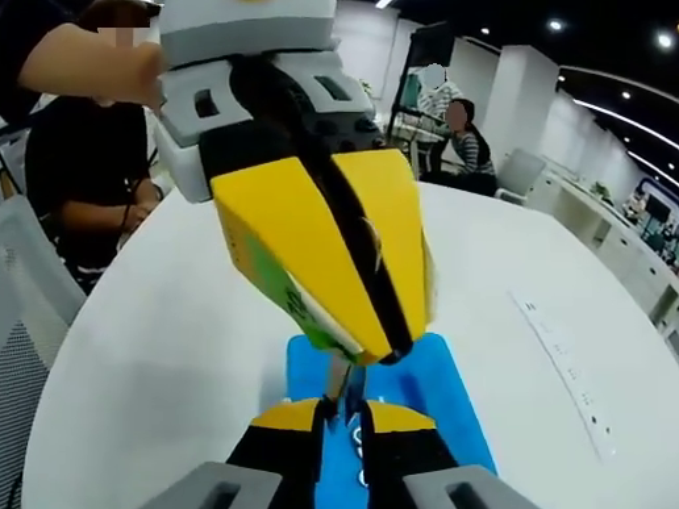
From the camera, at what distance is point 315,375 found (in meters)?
0.203

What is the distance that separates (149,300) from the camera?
25.1 cm

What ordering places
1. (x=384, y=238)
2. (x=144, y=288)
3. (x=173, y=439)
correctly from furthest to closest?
(x=144, y=288), (x=173, y=439), (x=384, y=238)

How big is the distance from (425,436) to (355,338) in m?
0.056

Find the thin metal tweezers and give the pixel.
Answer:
[340, 383]

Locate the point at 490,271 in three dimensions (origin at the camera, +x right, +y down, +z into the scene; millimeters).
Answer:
(245, 24, 405)

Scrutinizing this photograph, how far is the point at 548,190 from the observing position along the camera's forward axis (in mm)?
2318

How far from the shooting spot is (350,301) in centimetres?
4.9

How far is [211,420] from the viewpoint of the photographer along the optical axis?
0.548 ft

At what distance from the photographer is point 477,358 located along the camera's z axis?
0.840 feet

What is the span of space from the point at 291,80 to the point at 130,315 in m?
0.276

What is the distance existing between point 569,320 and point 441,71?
166.9cm

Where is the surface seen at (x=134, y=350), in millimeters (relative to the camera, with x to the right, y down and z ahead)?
(-194, 85, 198)

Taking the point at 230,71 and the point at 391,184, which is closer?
the point at 391,184

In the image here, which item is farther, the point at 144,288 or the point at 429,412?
the point at 144,288

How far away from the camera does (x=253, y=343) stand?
236 mm

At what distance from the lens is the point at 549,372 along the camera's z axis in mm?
242

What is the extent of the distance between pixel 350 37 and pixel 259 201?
4673 mm
